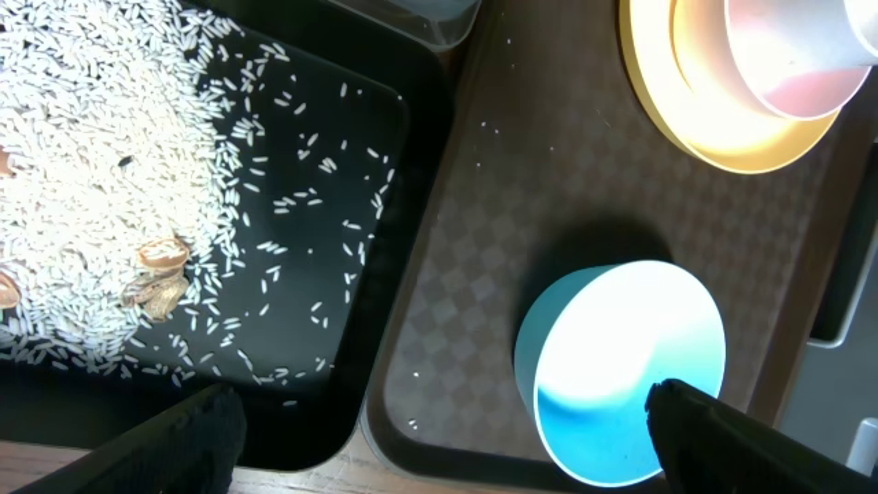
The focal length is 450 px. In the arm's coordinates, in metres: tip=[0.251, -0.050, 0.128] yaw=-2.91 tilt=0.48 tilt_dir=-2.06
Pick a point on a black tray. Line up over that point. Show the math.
Black tray: at (72, 409)
Spot straight below the gripper: (350, 288)
Error right in the picture ≈ -0.116 m
Error up in the picture ≈ -0.044 m
Picture right, in the arm's axes = (cos(yaw), sin(yaw)) = (cos(-2.91), sin(-2.91)) = (-0.973, -0.230)
Picture up, in the arm's axes = (-sin(yaw), cos(yaw)) = (0.230, -0.973)
Move = error right × picture right + error up × picture up = -0.116 × (-0.973, -0.230) + (-0.044) × (0.230, -0.973) = (0.103, 0.069) m
Goal = tip + move = (0.251, -0.050) + (0.103, 0.069) = (0.354, 0.019) m
Distance to move = √(0.103² + 0.069²) = 0.124 m
Lined up before moving (within 0.02 m)? 0.124 ≥ 0.02, so no
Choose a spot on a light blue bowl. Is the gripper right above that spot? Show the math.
Light blue bowl: at (620, 334)
Spot straight below the gripper: (350, 288)
Error right in the picture ≈ 0.162 m
Error up in the picture ≈ -0.035 m
Picture right, in the arm's axes = (cos(yaw), sin(yaw)) = (cos(-2.91), sin(-2.91)) = (-0.973, -0.230)
Picture up, in the arm's axes = (-sin(yaw), cos(yaw)) = (0.230, -0.973)
Move = error right × picture right + error up × picture up = 0.162 × (-0.973, -0.230) + (-0.035) × (0.230, -0.973) = (-0.166, -0.003) m
Goal = tip + move = (0.251, -0.050) + (-0.166, -0.003) = (0.085, -0.053) m
Distance to move = √((-0.166)² + (-0.003)²) = 0.166 m
Lined up (within 0.02 m)? 0.166 ≥ 0.02, so no
